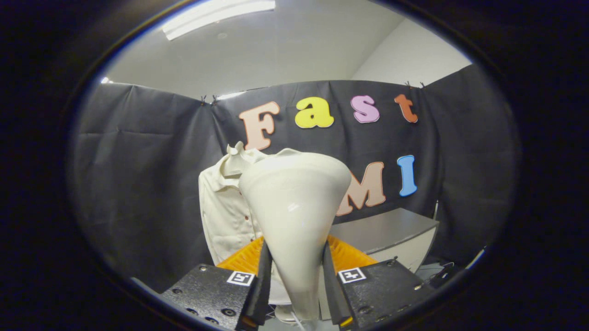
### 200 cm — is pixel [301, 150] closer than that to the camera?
Yes

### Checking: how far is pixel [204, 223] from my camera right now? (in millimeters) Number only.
419

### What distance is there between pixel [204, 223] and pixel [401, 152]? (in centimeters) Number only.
111.4

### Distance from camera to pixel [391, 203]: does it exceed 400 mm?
Yes

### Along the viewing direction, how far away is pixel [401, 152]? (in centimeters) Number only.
78.0

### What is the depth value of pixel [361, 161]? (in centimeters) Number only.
80.3

